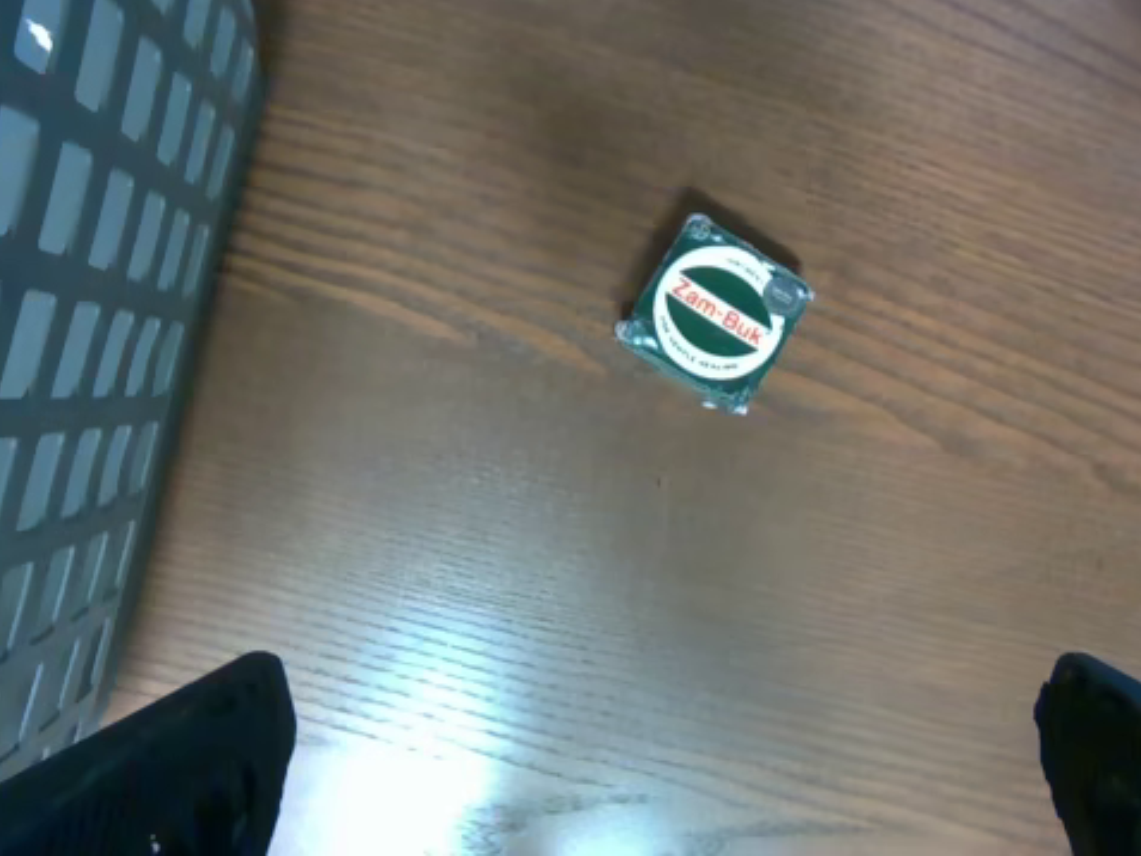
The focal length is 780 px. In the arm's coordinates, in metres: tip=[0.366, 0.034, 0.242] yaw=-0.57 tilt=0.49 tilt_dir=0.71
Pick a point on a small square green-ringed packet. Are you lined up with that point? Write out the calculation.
Small square green-ringed packet: pixel (709, 326)
Going straight down, the gripper lands at: (570, 512)
Error right in the picture ≈ 0.055 m
Error up in the picture ≈ 0.081 m
Picture right, in the arm's axes = (cos(yaw), sin(yaw)) = (cos(-0.57), sin(-0.57)) = (0.842, -0.540)
Picture up, in the arm's axes = (-sin(yaw), cos(yaw)) = (0.540, 0.842)
Move = error right × picture right + error up × picture up = 0.055 × (0.842, -0.540) + 0.081 × (0.540, 0.842) = (0.090, 0.039) m
New position = tip + move = (0.366, 0.034) + (0.090, 0.039) = (0.456, 0.073) m
Distance to move = √(0.090² + 0.039²) = 0.098 m
Lined up (within 0.02 m)? 0.098 ≥ 0.02, so no
